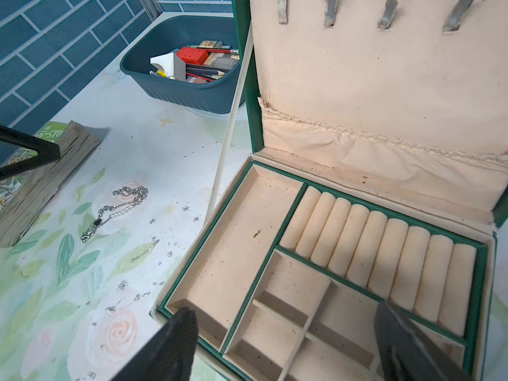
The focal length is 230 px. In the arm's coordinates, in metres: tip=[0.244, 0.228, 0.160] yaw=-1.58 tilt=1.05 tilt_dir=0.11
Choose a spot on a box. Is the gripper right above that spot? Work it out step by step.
Box: pixel (430, 136)
Where the gripper would land: (306, 328)
Error right in the image ≈ 0.112 m
Error up in the image ≈ 0.125 m
Image right, in the arm's axes = (cos(yaw), sin(yaw)) = (cos(-1.58), sin(-1.58)) = (-0.009, -1.000)
Image up, in the arm's axes = (-sin(yaw), cos(yaw)) = (1.000, -0.009)
Move = error right × image right + error up × image up = 0.112 × (-0.009, -1.000) + 0.125 × (1.000, -0.009) = (0.124, -0.113) m
Target = tip + move = (0.244, 0.228) + (0.124, -0.113) = (0.368, 0.115) m
Distance to move = √(0.124² + (-0.113)²) = 0.168 m
Lined up (within 0.02 m)? 0.168 ≥ 0.02, so no
